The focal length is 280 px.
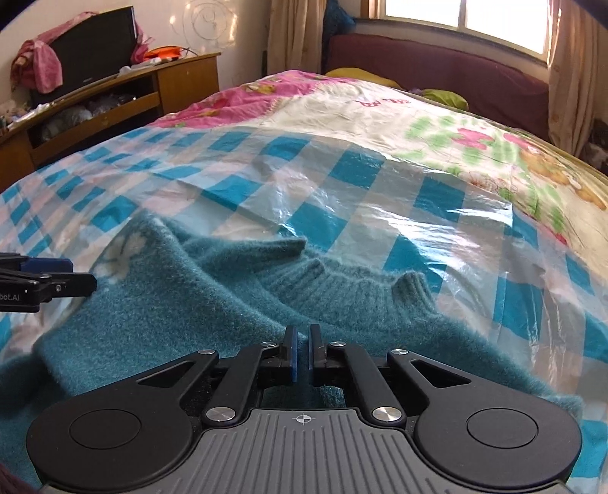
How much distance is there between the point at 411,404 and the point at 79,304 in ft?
0.798

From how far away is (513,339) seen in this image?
0.596 feet

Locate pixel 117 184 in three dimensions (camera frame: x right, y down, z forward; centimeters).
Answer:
(-28.3, -11.9, 34.6)

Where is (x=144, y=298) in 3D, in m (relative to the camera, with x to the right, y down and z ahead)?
(-0.118, 0.026, 0.183)

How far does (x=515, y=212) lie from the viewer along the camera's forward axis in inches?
11.02

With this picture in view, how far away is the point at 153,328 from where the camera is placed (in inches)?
6.64

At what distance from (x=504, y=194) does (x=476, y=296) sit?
7.29 inches

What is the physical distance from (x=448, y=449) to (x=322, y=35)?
2.341 meters

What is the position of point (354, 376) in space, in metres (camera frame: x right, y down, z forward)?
(0.013, 0.030, 0.071)

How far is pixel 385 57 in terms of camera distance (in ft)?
4.932

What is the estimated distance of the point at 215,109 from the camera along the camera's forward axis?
26.87 inches

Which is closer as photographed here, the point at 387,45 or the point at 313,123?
the point at 313,123

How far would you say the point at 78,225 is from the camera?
0.936ft

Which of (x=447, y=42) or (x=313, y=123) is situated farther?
(x=447, y=42)

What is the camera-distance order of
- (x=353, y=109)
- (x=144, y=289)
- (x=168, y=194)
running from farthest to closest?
(x=353, y=109), (x=168, y=194), (x=144, y=289)

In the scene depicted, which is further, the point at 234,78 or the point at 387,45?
the point at 234,78

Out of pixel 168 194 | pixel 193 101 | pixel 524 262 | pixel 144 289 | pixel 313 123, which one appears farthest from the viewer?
pixel 193 101

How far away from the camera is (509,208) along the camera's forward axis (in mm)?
281

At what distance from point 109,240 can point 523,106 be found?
1995mm

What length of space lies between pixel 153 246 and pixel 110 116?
1.094 metres

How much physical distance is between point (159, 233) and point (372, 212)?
21.6 centimetres

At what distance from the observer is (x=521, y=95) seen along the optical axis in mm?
1106

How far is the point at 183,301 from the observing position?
181 millimetres
